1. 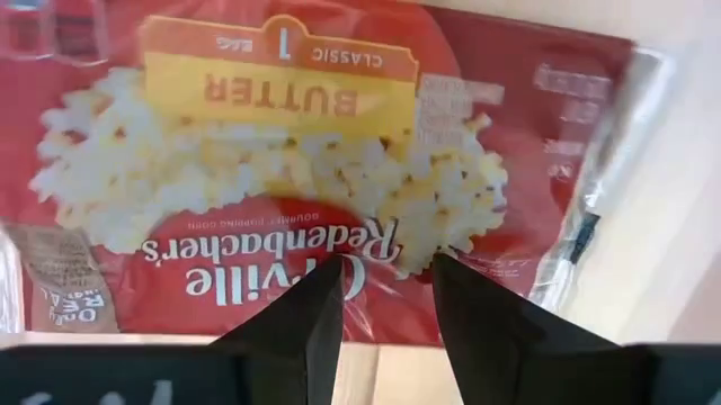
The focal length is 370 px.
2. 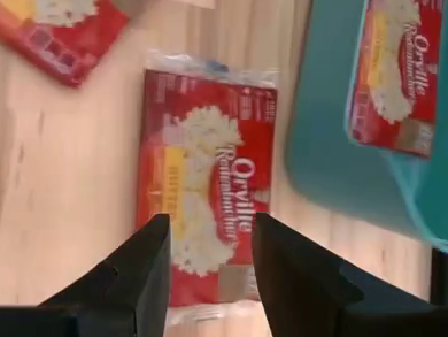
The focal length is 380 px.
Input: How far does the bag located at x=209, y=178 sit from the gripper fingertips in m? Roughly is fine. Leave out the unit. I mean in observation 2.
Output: 0.15
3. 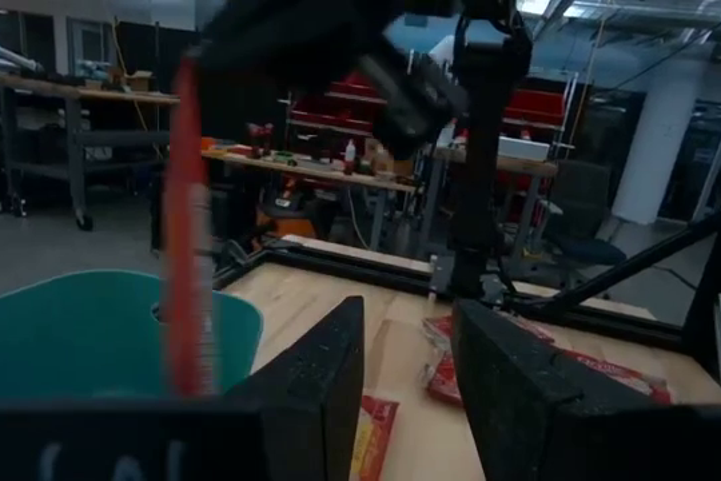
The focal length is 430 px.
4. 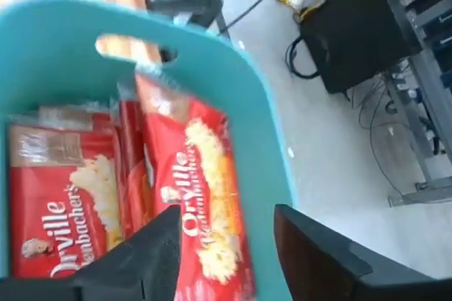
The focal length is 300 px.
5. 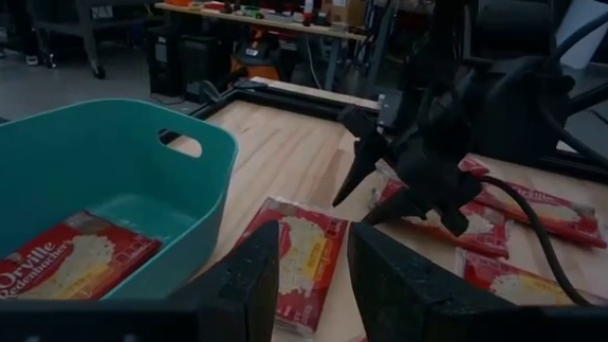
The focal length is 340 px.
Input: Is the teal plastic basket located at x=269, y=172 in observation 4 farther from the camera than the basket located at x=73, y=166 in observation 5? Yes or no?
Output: No
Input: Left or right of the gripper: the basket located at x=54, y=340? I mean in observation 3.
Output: left
